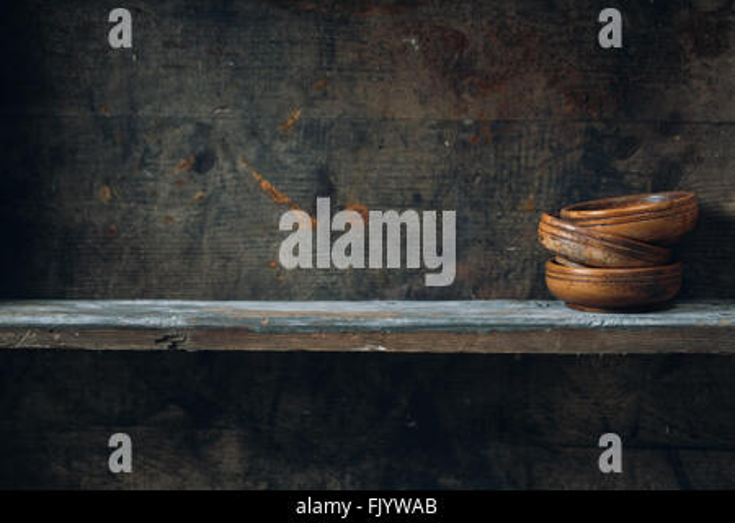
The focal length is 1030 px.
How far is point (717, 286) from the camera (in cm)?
101.7
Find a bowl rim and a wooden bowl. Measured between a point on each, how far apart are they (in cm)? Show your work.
Bowl rim: pixel (613, 272), depth ≈ 89.8 cm
Wooden bowl: pixel (639, 216), depth ≈ 90.2 cm
Offset in the image plane ≈ 5.4 cm
Depth offset = 90.2 - 89.8 = 0.4 cm
Total distance = √(offset in the image plane² + depth offset²) = √(5.4² + 0.4²) = 5.4 cm
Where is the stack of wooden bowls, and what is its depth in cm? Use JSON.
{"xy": [618, 250], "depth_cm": 90.0}
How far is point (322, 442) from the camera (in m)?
1.056
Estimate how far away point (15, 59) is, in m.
1.021
